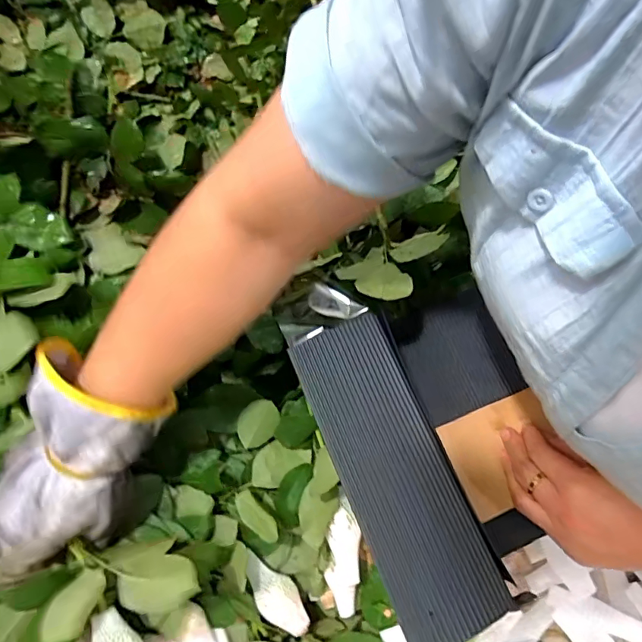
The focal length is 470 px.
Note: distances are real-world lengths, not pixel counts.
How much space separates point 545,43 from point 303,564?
0.44m

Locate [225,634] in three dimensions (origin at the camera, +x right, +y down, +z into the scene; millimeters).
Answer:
(-79, 268, 411)

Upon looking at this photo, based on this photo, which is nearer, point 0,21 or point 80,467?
point 80,467

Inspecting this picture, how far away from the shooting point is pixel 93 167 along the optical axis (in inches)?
20.62

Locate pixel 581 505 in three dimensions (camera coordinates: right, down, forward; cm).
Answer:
(17.0, 12.1, 28.7)

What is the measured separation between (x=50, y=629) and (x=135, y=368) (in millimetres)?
184

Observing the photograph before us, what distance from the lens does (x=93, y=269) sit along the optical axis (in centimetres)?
48.7

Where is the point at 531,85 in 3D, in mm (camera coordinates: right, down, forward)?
(85, -95, 180)

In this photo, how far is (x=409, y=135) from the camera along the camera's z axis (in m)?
0.22

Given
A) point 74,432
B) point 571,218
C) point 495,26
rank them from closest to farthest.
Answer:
point 495,26, point 571,218, point 74,432

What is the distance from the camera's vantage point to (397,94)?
209 millimetres

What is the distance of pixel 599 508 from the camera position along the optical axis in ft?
0.92

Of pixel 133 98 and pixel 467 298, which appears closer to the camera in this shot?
pixel 467 298

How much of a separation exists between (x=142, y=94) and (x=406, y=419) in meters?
0.56

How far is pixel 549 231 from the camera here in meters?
0.21

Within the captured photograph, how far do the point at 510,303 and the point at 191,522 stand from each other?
0.33 m

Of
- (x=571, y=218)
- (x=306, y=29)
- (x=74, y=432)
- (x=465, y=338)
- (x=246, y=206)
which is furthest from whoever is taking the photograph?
(x=465, y=338)

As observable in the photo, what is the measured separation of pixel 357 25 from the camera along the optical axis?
0.696ft

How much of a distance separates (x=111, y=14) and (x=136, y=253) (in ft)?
1.23

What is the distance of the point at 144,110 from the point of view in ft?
2.09

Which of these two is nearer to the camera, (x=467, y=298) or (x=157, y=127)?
(x=467, y=298)

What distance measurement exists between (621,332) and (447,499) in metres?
0.18

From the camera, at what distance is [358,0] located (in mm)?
210
